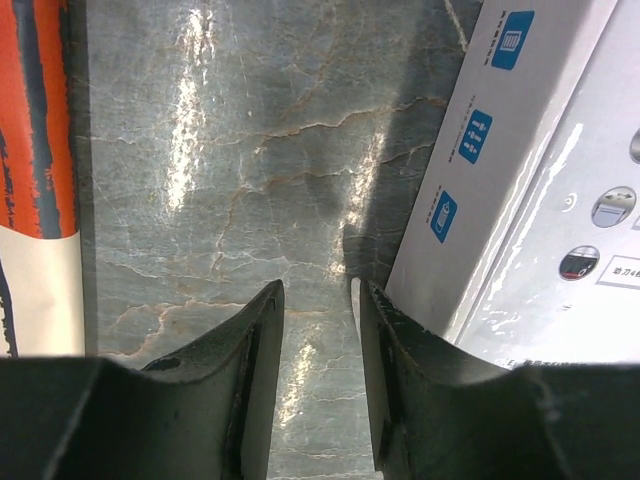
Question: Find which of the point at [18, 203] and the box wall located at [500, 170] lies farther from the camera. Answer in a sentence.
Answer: The point at [18, 203] is further away.

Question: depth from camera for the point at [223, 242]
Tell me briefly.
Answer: Close to 174 millimetres.

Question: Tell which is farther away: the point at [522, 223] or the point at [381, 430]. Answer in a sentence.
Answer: The more distant is the point at [522, 223].

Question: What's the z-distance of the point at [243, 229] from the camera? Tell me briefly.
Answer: Approximately 172 millimetres.

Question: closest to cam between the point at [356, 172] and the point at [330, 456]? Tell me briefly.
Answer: The point at [356, 172].

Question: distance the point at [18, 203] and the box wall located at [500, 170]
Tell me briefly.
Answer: Close to 162 millimetres.

